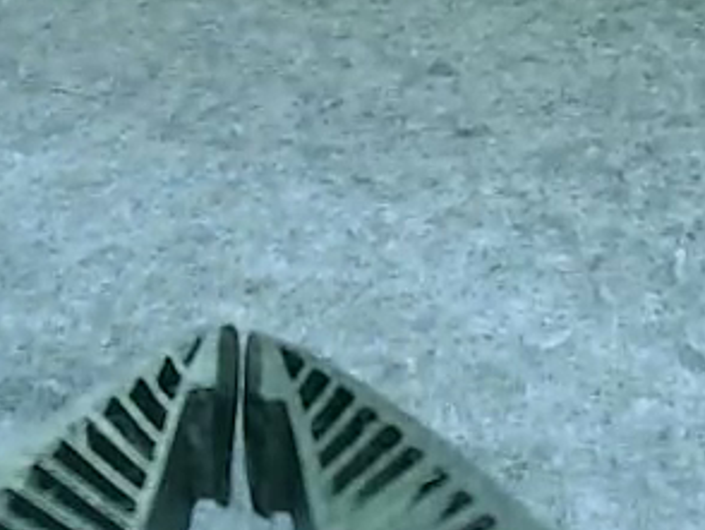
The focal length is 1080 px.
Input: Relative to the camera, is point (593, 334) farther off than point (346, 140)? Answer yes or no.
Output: no
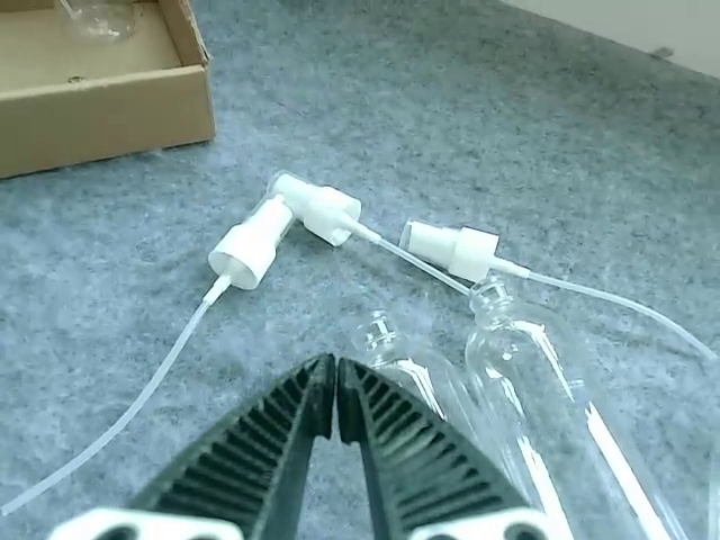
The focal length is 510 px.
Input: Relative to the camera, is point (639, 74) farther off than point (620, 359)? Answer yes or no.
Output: yes
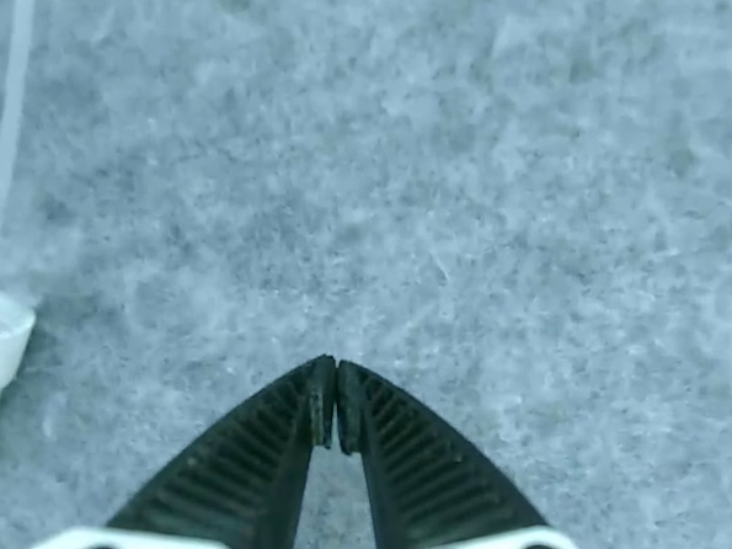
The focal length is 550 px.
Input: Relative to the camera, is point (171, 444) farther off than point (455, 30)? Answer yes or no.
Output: yes
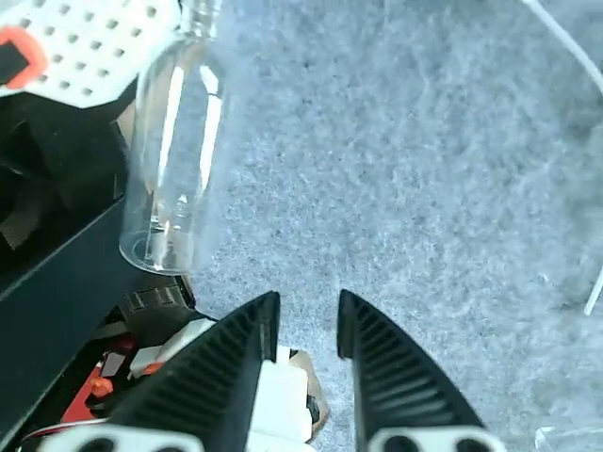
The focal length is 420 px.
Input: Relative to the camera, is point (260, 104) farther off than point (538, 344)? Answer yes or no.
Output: no
